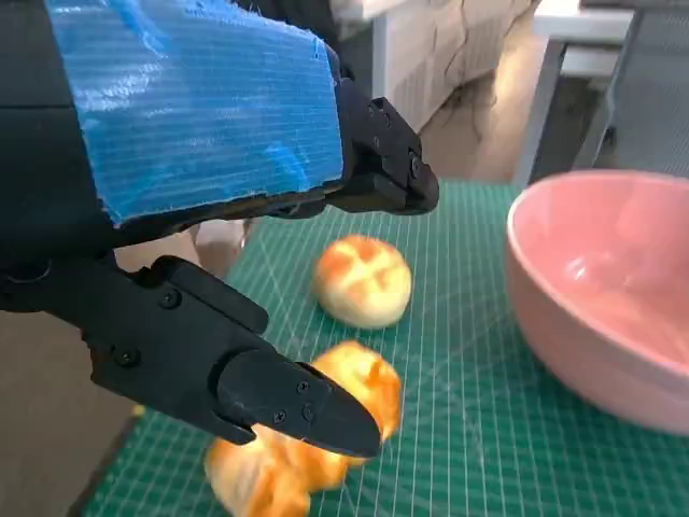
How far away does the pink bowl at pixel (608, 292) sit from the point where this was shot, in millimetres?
Estimated at 323 millimetres.
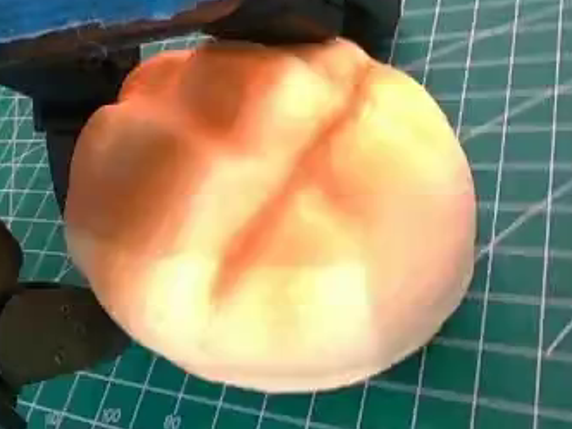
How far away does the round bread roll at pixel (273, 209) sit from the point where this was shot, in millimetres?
Estimated at 106 millimetres.
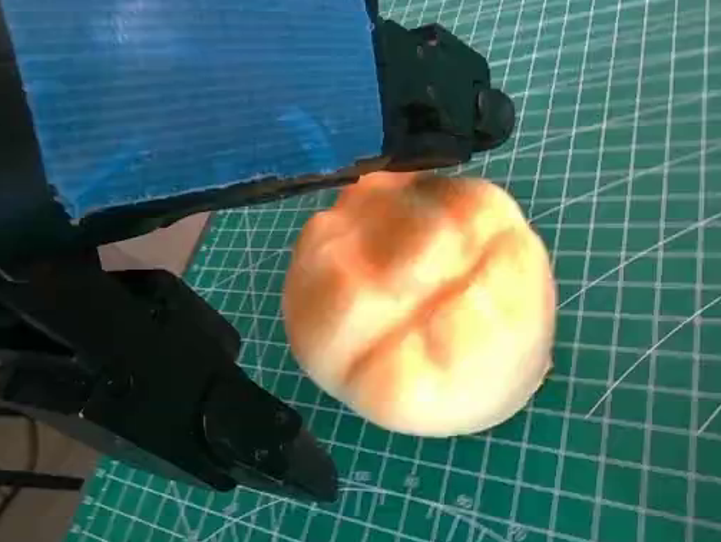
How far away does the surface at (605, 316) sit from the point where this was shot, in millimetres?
Estimated at 151 millimetres.
